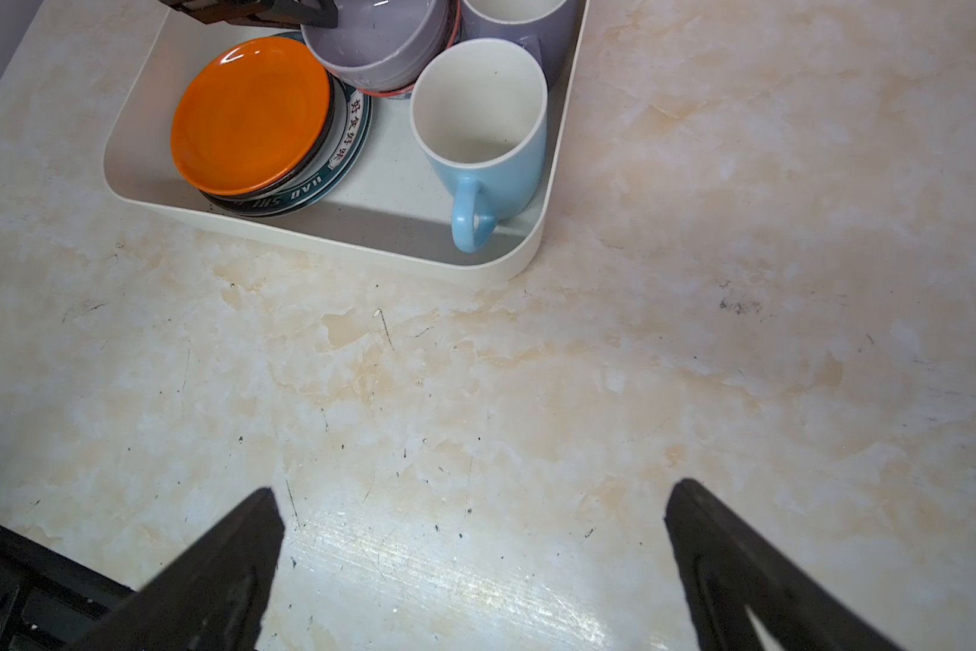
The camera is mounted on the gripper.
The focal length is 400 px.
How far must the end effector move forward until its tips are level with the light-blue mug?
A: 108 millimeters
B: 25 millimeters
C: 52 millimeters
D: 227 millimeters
D
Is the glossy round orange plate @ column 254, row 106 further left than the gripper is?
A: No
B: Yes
B
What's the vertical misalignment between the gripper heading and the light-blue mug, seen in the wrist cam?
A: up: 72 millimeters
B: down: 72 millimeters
A
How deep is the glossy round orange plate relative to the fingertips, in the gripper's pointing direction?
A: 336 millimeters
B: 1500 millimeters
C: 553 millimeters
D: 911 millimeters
A
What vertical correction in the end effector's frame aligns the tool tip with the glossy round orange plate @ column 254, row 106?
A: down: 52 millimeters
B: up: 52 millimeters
B
